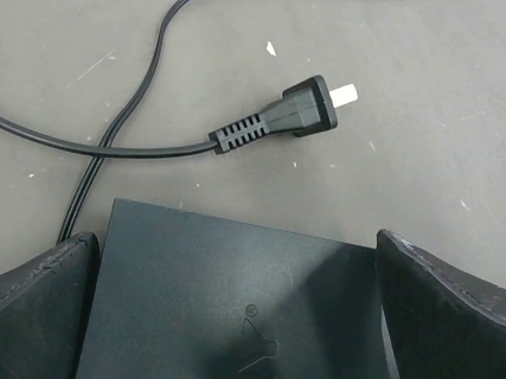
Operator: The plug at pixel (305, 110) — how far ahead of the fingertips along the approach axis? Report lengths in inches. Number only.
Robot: 1.7
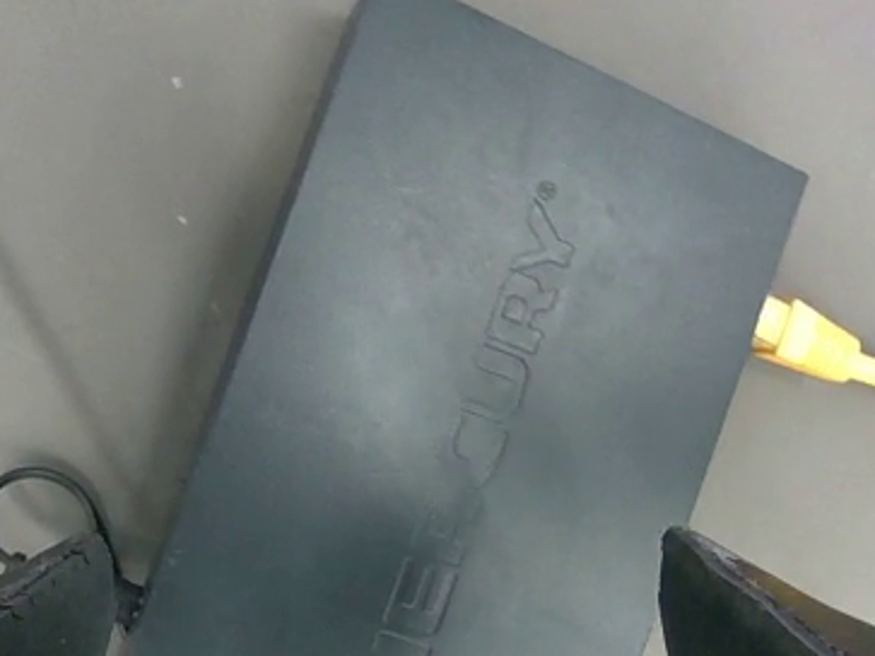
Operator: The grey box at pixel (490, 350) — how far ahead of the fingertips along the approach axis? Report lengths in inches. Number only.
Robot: 1.9
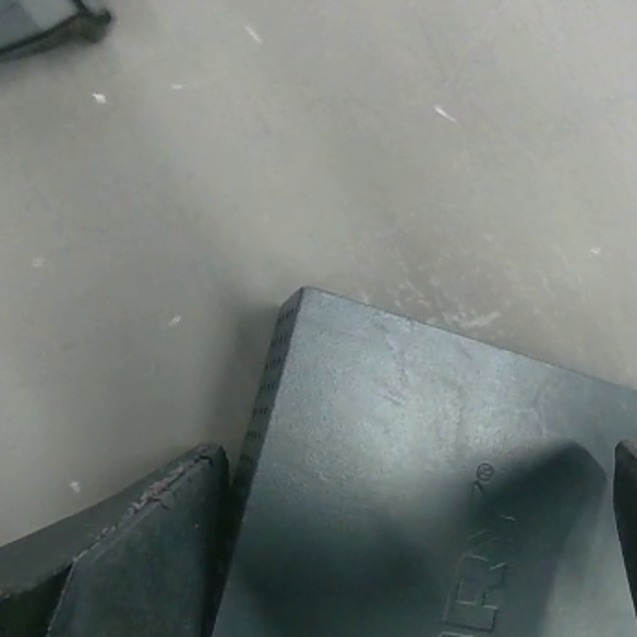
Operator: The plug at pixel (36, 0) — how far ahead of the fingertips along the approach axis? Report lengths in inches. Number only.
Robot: 1.9
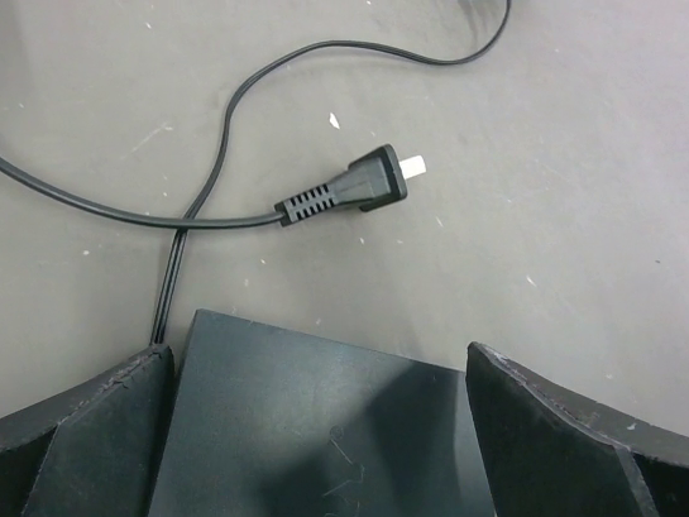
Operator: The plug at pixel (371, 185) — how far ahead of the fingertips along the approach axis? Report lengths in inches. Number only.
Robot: 2.1
